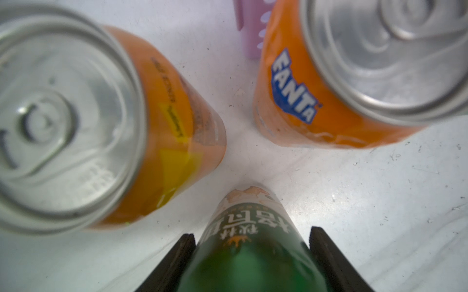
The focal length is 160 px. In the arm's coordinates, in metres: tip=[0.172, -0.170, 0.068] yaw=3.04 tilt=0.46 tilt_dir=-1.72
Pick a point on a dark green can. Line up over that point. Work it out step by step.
Dark green can: at (251, 217)
Spot straight below the gripper: (240, 204)
Offset right in the image: about 0.004 m
Offset up in the image: about 0.019 m, ignoring height (the point only appears below the landing spot because of the viewpoint)
Image right, in the arm's axes = (cos(yaw), sin(yaw)) = (cos(3.04), sin(3.04)) = (-0.995, 0.101)
Image up, in the arm's axes = (-sin(yaw), cos(yaw)) = (-0.101, -0.995)
Move = offset right * image right + offset up * image up = 0.004 * (-0.995, 0.101) + 0.019 * (-0.101, -0.995) = (-0.006, -0.019) m
Target = tip + move = (0.172, -0.170) + (-0.006, -0.019) = (0.166, -0.189) m
Distance to move = sqrt((-0.006)^2 + (-0.019)^2) = 0.01992 m
Lined up before moving (within 0.02 m)? 0.01992 < 0.02, so yes
